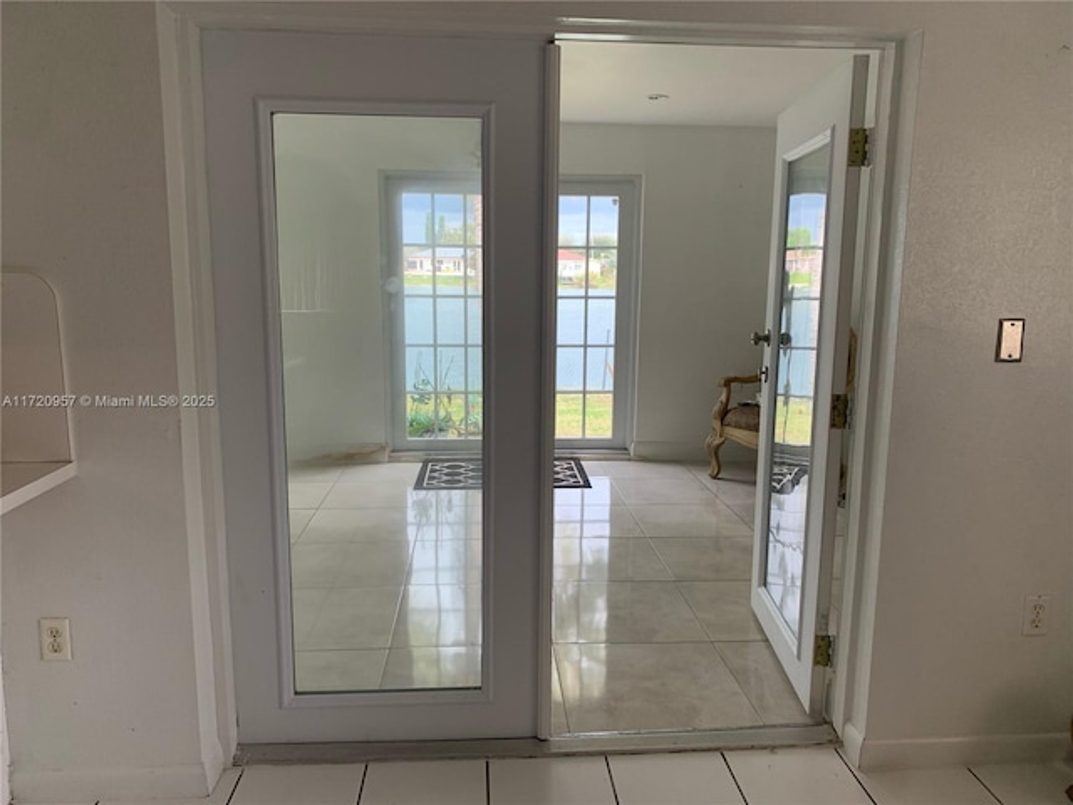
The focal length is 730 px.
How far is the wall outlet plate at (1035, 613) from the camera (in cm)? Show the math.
Edges: (1037, 594), (1033, 636)
Real size ≈ 11.5 cm
Size in the image = sqrt((1037 - 1033)^2 + (636 - 594)^2) = 42 px
Distance = focal length * real size / size in the image = 730 * 11.5 / 42 = 199.9 cm
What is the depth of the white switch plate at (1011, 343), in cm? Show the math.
Edges: (1013, 317), (1008, 363)
Real size ≈ 11.6 cm
Size in the image = sqrt((1013 - 1008)^2 + (363 - 317)^2) = 46 px
Distance = focal length * real size / size in the image = 730 * 11.6 / 46 = 184.1 cm
